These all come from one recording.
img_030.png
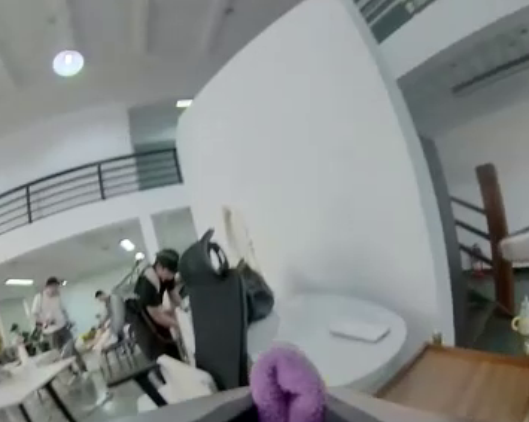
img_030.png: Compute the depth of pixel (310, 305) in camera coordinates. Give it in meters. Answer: 0.86 m
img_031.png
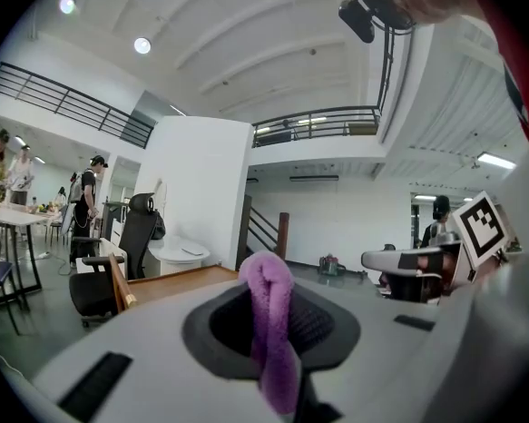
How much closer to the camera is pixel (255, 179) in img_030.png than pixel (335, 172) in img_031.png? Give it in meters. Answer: 1.60 m
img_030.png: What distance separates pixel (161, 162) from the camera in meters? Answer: 4.32 m
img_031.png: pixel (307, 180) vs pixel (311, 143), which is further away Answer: Pixel (307, 180)
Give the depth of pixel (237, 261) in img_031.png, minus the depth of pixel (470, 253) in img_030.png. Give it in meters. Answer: -0.29 m
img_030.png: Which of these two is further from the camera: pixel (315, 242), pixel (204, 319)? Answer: Pixel (315, 242)
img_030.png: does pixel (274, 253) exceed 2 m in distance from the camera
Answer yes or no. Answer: No
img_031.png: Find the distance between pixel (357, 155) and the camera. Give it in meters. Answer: 2.02 m
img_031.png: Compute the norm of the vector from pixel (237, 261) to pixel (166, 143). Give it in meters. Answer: 2.68 m
